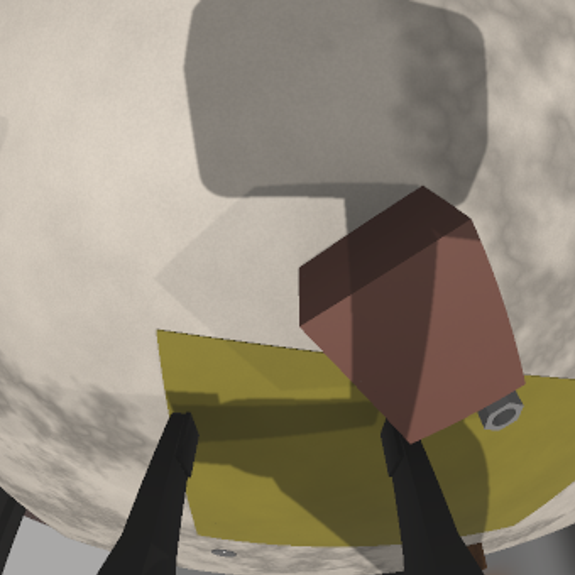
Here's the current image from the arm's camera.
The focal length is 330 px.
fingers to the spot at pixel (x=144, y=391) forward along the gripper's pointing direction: 0.8 centimeters.
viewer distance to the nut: 11.0 centimeters.
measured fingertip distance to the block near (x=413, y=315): 6.7 centimeters.
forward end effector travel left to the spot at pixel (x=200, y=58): 1.0 centimeters.
